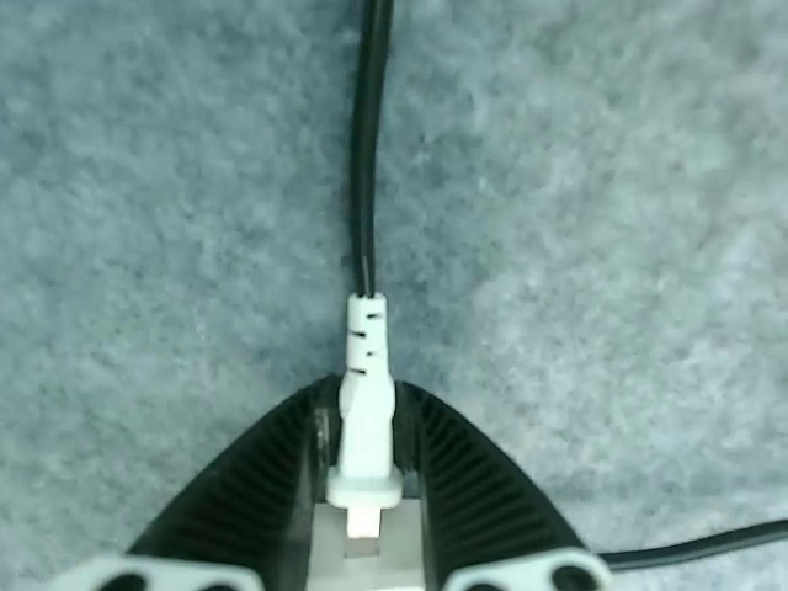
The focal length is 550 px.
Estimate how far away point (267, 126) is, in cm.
11.1
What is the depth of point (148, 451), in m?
0.143
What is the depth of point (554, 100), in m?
0.109
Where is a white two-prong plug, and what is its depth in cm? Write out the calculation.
Pixel: (365, 479)
Edge pixels: (364, 297), (364, 553)
Span in pixels = 553 − 297 = 256 px
Real span ≈ 5.5 cm
Distance = focal length × real span / span in pixels = 550 × 5.5 / 256 = 11.8 cm
